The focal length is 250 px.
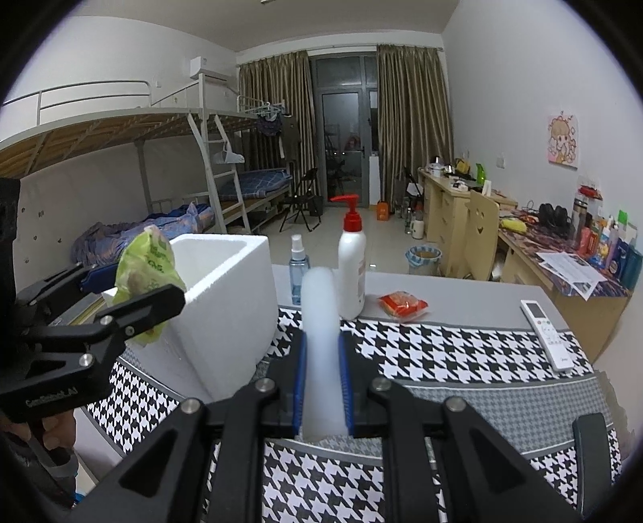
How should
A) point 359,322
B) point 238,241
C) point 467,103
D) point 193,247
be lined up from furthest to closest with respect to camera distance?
point 467,103 > point 359,322 > point 193,247 > point 238,241

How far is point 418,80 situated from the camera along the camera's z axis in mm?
2562

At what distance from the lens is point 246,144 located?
3.644 meters

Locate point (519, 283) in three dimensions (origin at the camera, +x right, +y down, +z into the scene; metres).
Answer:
(0.703, 0.032, 0.673)

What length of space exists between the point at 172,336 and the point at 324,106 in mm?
4114

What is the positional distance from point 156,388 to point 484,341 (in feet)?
1.685

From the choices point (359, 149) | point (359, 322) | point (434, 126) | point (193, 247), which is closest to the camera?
point (193, 247)

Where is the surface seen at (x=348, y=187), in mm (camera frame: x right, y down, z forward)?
(425, -1419, 3854)

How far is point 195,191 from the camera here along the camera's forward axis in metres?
2.857

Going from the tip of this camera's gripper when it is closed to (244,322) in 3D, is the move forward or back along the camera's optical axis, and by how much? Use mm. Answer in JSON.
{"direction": "forward", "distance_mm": 149}

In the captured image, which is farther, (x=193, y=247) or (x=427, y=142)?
(x=427, y=142)

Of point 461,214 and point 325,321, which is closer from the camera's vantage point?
point 325,321

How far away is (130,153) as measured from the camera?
1.716 m

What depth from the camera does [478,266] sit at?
103.2cm

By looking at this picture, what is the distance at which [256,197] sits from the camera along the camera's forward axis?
297.1 centimetres

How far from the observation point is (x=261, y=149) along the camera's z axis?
11.896ft

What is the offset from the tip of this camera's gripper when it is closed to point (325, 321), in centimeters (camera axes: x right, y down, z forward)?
(0.1, -1.1, 0.0)

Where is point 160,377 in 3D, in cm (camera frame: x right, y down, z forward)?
(-22.2, 14.2, 26.5)

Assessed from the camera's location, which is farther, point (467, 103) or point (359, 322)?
point (467, 103)

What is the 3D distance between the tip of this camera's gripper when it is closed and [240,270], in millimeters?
165

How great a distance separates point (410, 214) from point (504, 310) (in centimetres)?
266.7

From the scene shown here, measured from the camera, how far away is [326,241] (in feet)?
8.938

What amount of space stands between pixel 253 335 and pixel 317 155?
3.853m

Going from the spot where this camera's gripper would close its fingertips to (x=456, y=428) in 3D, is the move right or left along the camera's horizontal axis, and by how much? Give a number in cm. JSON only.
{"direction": "right", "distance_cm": 3.8}

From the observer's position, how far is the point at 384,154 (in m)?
3.274

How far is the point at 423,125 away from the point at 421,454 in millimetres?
3912

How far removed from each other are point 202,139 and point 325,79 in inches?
106.04
